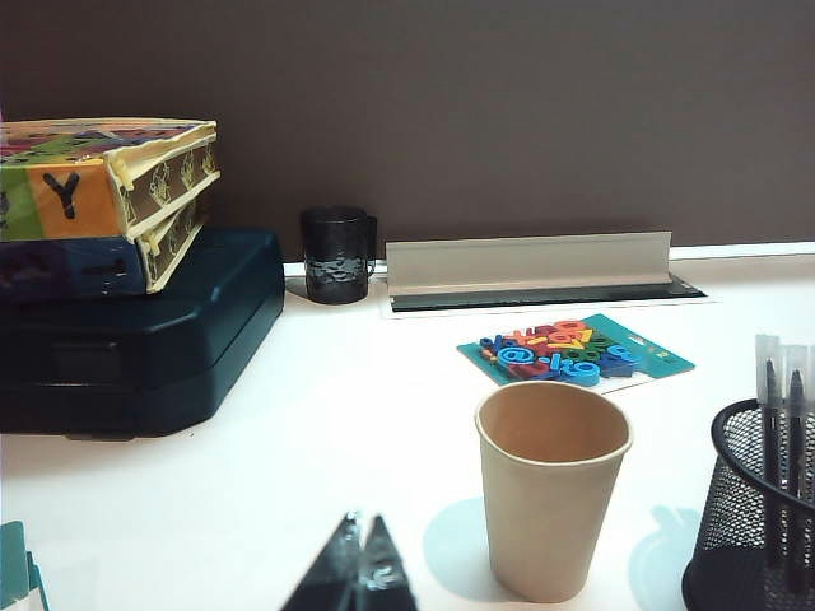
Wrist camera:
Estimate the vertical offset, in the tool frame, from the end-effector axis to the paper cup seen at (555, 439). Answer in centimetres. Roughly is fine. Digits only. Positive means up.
-14
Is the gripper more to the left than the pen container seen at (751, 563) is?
Yes.
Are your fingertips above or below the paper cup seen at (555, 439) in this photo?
Below.
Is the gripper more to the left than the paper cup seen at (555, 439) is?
Yes.
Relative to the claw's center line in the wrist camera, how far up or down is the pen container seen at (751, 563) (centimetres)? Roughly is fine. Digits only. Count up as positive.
-14
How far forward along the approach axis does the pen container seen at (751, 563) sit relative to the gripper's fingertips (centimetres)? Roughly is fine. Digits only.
10
